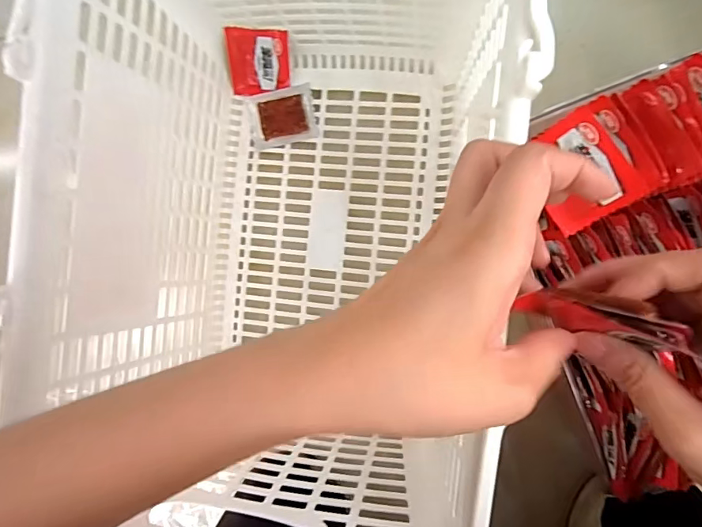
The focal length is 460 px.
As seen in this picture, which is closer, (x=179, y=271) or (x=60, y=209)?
(x=60, y=209)

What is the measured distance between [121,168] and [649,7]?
575mm

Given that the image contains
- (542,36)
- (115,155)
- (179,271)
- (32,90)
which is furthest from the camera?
(179,271)

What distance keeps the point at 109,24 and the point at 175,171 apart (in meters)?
0.125

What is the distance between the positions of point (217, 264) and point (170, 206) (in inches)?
3.51

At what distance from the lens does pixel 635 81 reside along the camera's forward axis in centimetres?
30.3

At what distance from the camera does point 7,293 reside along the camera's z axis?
285 mm

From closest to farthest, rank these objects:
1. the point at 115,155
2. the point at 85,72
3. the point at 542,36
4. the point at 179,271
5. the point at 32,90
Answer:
1. the point at 542,36
2. the point at 32,90
3. the point at 85,72
4. the point at 115,155
5. the point at 179,271

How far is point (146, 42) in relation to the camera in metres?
0.367

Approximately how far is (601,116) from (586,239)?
0.085 metres

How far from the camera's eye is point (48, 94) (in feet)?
0.964

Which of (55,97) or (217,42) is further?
(217,42)

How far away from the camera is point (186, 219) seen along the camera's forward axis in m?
0.439

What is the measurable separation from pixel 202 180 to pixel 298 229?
10.7 centimetres

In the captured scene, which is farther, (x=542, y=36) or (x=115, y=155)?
(x=115, y=155)

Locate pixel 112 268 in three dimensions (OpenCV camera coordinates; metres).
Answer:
(-0.189, 0.004, 0.362)

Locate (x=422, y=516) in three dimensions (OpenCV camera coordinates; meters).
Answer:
(0.048, 0.168, 0.304)

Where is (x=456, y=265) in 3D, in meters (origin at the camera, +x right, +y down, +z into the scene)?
(0.035, 0.001, 0.152)

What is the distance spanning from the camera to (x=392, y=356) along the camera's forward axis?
0.148 meters

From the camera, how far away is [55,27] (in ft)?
0.962

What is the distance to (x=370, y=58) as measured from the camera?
1.525ft

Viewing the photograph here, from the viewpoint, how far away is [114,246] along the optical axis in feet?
1.186

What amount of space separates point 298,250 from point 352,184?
0.089m
